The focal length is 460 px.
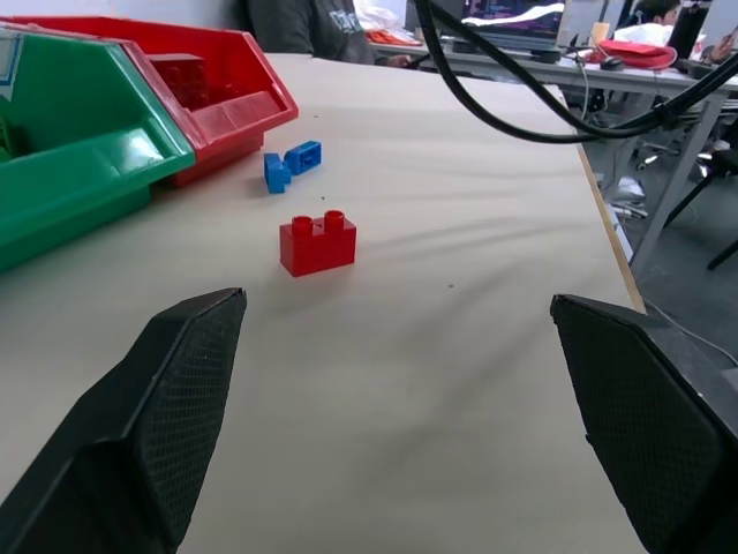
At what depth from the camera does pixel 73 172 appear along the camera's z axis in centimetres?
18.9

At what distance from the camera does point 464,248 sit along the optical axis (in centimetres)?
24.0

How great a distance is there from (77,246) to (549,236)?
9.77 inches

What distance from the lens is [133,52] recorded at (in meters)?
0.238

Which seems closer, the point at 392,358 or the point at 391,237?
the point at 392,358

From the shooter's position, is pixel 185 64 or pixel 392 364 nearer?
pixel 392 364

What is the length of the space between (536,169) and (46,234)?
32.6 centimetres

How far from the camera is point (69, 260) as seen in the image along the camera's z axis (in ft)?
0.669

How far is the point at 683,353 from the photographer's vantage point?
68 mm

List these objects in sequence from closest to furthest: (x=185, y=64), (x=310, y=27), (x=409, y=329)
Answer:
1. (x=409, y=329)
2. (x=185, y=64)
3. (x=310, y=27)

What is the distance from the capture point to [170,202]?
264 mm

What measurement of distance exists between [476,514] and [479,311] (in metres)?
0.093

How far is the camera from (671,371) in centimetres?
6.5

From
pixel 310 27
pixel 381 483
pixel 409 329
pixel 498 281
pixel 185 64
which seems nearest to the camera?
pixel 381 483

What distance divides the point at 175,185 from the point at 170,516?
0.251m

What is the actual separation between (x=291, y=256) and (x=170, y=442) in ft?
0.468

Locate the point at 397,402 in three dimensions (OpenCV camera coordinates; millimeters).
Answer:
(9, 40, 147)

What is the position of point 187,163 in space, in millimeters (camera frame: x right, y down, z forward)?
(-98, -63, 243)

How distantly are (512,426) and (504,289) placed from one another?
0.082 m

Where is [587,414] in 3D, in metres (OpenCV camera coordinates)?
(0.042, 0.026, 0.087)

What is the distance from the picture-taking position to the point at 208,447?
3.02 inches

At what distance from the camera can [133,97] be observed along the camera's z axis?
231 millimetres
